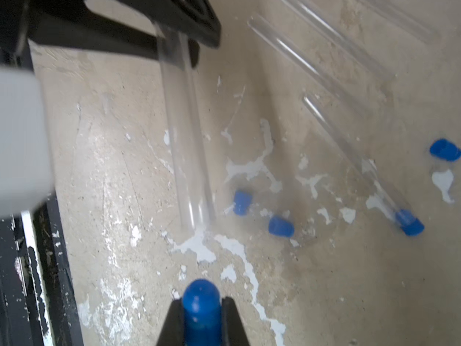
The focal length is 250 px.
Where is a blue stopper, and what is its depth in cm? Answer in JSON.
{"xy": [201, 296], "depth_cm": 8.6}
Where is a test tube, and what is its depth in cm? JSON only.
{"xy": [398, 209], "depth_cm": 23.6}
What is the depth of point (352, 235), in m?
0.240
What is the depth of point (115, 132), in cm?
25.7
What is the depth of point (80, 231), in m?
0.250
